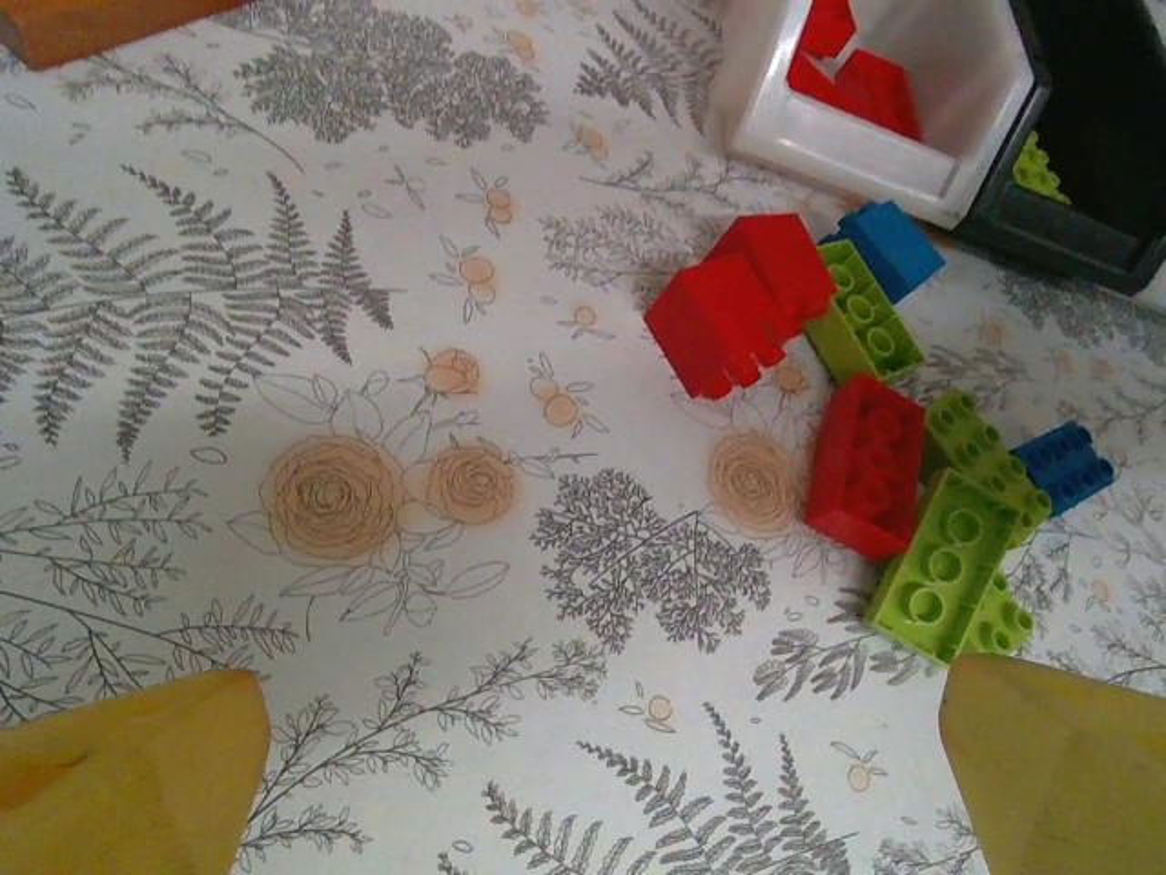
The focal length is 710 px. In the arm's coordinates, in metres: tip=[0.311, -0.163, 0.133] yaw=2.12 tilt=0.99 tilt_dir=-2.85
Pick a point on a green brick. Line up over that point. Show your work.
Green brick: at (860, 336)
Going straight down, the gripper lands at: (445, 761)
Error right in the picture ≈ 0.154 m
Error up in the picture ≈ 0.162 m
Picture right, in the arm's axes = (cos(yaw), sin(yaw)) = (cos(2.12), sin(2.12)) = (-0.522, 0.853)
Picture up, in the arm's axes = (-sin(yaw), cos(yaw)) = (-0.853, -0.522)
Move = error right × picture right + error up × picture up = 0.154 × (-0.522, 0.853) + 0.162 × (-0.853, -0.522) = (-0.219, 0.047) m
New position = tip + move = (0.311, -0.163) + (-0.219, 0.047) = (0.092, -0.116) m
Distance to move = √((-0.219)² + 0.047²) = 0.224 m
Lined up before moving (within 0.02 m)? 0.224 ≥ 0.02, so no
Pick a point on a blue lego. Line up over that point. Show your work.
Blue lego: at (1063, 463)
Going straight down, the gripper lands at: (445, 761)
Error right in the picture ≈ 0.251 m
Error up in the picture ≈ 0.119 m
Picture right, in the arm's axes = (cos(yaw), sin(yaw)) = (cos(2.12), sin(2.12)) = (-0.522, 0.853)
Picture up, in the arm's axes = (-sin(yaw), cos(yaw)) = (-0.853, -0.522)
Move = error right × picture right + error up × picture up = 0.251 × (-0.522, 0.853) + 0.119 × (-0.853, -0.522) = (-0.233, 0.152) m
New position = tip + move = (0.311, -0.163) + (-0.233, 0.152) = (0.078, -0.011) m
Distance to move = √((-0.233)² + 0.152²) = 0.278 m
Lined up before moving (within 0.02 m)? 0.278 ≥ 0.02, so no
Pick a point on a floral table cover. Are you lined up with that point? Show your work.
Floral table cover: at (354, 436)
Going straight down, the gripper lands at: (445, 761)
Error right in the picture ≈ -0.036 m
Error up in the picture ≈ 0.090 m
Picture right, in the arm's axes = (cos(yaw), sin(yaw)) = (cos(2.12), sin(2.12)) = (-0.522, 0.853)
Picture up, in the arm's axes = (-sin(yaw), cos(yaw)) = (-0.853, -0.522)
Move = error right × picture right + error up × picture up = -0.036 × (-0.522, 0.853) + 0.090 × (-0.853, -0.522) = (-0.058, -0.078) m
New position = tip + move = (0.311, -0.163) + (-0.058, -0.078) = (0.253, -0.241) m
Distance to move = √((-0.058)² + (-0.078)²) = 0.097 m
Lined up (within 0.02 m)? 0.097 ≥ 0.02, so no
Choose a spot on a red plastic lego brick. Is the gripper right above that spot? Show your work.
Red plastic lego brick: at (864, 487)
Going straight down, the gripper lands at: (445, 761)
Error right in the picture ≈ 0.137 m
Error up in the picture ≈ 0.091 m
Picture right, in the arm's axes = (cos(yaw), sin(yaw)) = (cos(2.12), sin(2.12)) = (-0.522, 0.853)
Picture up, in the arm's axes = (-sin(yaw), cos(yaw)) = (-0.853, -0.522)
Move = error right × picture right + error up × picture up = 0.137 × (-0.522, 0.853) + 0.091 × (-0.853, -0.522) = (-0.149, 0.069) m
New position = tip + move = (0.311, -0.163) + (-0.149, 0.069) = (0.162, -0.094) m
Distance to move = √((-0.149)² + 0.069²) = 0.164 m
Lined up (within 0.02 m)? 0.164 ≥ 0.02, so no
